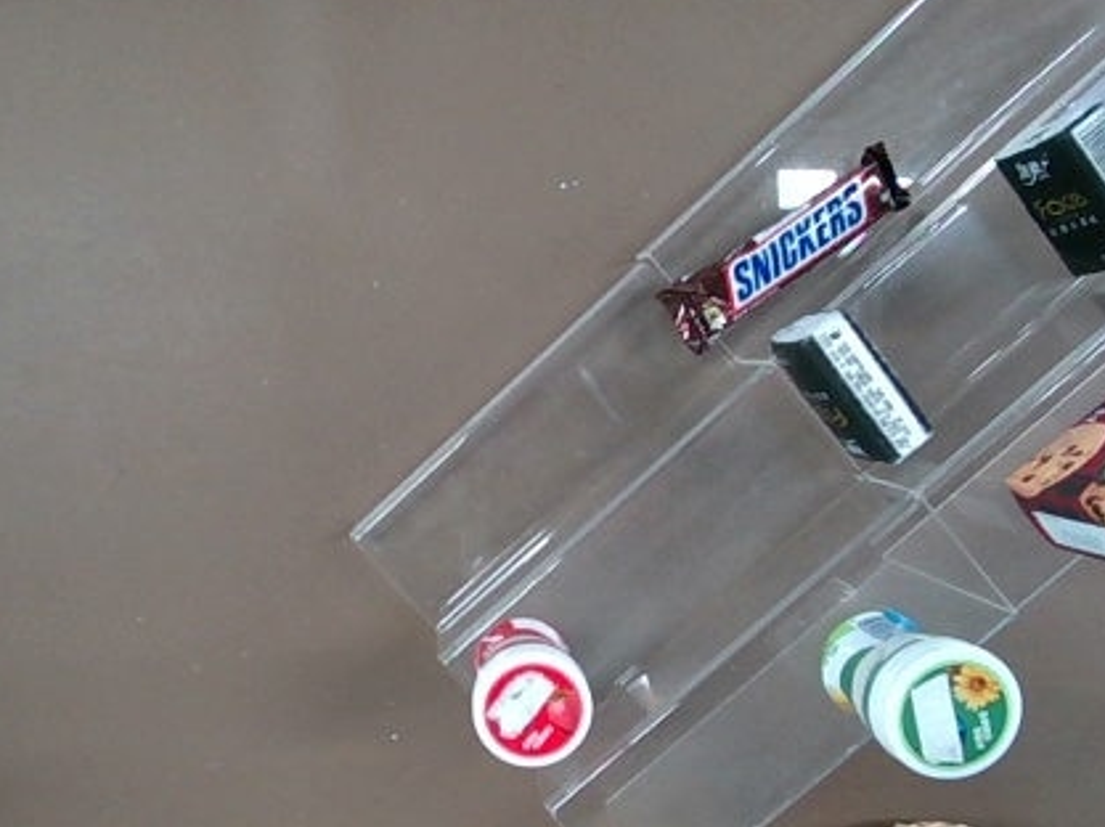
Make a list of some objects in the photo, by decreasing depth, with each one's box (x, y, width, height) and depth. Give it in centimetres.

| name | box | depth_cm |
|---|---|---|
| chocolate bar | [657, 143, 252, 212] | 51.8 |
| white red cup | [472, 618, 122, 151] | 44.6 |
| small black box | [771, 313, 159, 151] | 43.2 |
| white green cup | [821, 610, 202, 169] | 37.5 |

